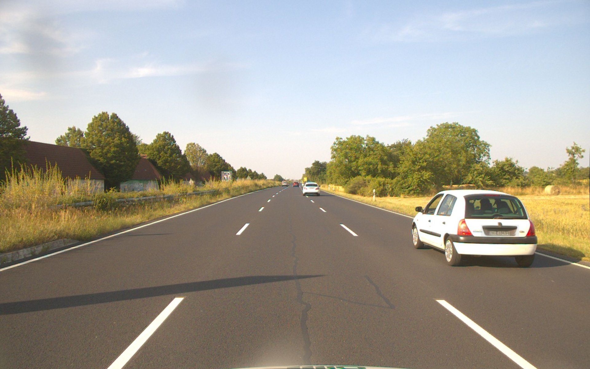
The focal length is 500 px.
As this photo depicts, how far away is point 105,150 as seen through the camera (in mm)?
68991

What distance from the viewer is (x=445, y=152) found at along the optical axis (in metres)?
68.7

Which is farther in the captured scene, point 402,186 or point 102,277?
point 402,186

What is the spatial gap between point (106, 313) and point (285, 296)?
2.29 m

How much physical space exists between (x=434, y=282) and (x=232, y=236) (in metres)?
7.43

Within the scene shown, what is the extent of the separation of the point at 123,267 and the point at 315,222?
1080cm

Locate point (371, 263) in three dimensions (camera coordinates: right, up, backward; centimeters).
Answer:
(141, -154, -978)

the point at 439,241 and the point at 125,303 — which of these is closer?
the point at 125,303

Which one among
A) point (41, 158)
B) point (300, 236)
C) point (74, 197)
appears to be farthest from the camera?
point (41, 158)

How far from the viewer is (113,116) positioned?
72.8 metres

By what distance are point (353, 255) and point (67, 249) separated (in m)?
6.52

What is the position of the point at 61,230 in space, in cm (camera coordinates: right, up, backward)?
(-575, -113, -1196)

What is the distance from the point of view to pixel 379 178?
78.4 meters

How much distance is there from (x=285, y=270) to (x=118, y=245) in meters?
5.26

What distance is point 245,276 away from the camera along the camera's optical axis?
8.20 metres

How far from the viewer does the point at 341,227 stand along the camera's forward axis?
1694cm

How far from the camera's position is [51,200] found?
15773 mm

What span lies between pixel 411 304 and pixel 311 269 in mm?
2839

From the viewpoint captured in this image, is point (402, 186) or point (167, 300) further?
point (402, 186)

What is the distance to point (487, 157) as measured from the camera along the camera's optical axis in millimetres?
79491

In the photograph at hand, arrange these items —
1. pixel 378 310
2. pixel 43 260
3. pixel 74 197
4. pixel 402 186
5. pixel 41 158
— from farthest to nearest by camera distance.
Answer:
1. pixel 402 186
2. pixel 41 158
3. pixel 74 197
4. pixel 43 260
5. pixel 378 310

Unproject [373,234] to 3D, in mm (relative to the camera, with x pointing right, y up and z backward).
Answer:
(2230, -1545, -15104)

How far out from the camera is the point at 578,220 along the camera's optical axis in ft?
59.9
